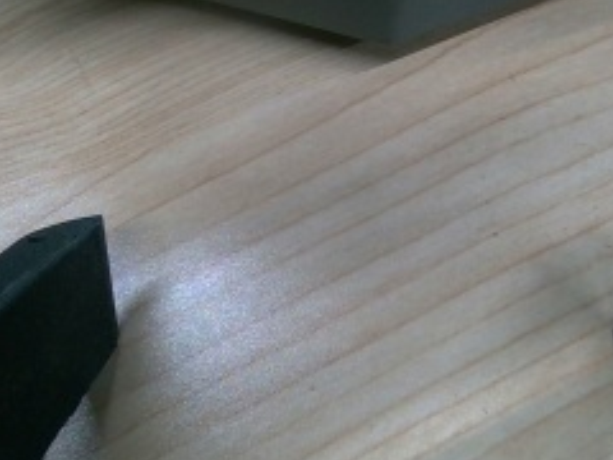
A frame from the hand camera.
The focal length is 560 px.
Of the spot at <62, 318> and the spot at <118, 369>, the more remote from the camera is the spot at <118, 369>.
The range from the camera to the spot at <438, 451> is 91 millimeters.
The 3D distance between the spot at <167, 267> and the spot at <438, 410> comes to 54 millimeters.
